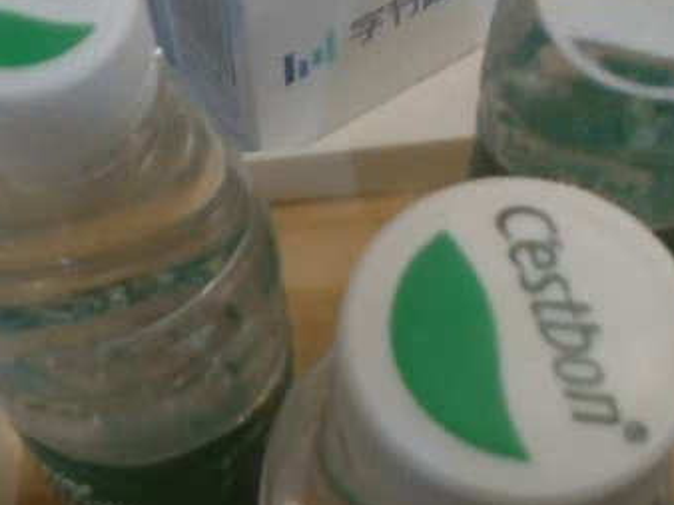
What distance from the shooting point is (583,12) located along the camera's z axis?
21.6 cm

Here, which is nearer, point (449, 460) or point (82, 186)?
point (449, 460)

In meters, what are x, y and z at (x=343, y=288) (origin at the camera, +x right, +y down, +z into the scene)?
(0.002, 0.010, 0.351)

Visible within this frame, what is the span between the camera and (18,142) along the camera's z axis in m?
0.16

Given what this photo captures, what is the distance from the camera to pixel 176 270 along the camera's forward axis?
0.19 m

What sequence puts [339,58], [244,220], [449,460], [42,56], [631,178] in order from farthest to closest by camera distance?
[339,58]
[631,178]
[244,220]
[42,56]
[449,460]

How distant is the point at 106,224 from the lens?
0.574 feet

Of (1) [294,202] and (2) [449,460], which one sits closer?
(2) [449,460]

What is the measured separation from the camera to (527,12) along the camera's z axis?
22.7cm

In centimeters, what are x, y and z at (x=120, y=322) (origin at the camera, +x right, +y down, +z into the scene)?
(-3.4, 1.1, 18.8)

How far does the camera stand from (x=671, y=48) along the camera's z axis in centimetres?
21.4

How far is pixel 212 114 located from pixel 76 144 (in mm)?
227

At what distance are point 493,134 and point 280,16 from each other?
93 mm

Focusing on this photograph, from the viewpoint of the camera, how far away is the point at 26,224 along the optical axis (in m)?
0.17

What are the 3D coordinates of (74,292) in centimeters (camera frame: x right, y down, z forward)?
(-4.0, 0.6, 18.2)

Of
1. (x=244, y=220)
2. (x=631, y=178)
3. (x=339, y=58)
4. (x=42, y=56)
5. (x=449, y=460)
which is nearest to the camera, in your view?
(x=449, y=460)

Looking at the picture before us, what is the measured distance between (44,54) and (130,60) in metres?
0.01

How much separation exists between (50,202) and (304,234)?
19.3 centimetres

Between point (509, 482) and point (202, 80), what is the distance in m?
0.28

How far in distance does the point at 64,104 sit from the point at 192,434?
81mm

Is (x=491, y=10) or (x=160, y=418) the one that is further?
(x=491, y=10)

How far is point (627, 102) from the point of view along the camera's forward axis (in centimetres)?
22.3

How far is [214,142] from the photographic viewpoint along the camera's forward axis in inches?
7.62
